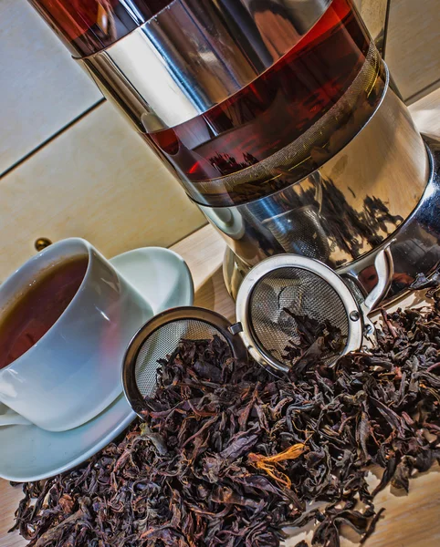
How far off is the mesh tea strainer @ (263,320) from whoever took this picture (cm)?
About 31.0 cm from the camera.
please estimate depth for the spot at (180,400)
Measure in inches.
11.9 in from the camera.
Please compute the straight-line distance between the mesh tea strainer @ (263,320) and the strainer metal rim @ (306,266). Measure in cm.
~3.2 cm
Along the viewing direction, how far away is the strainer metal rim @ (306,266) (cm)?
Around 29.1 cm.
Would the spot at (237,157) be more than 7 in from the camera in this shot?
yep
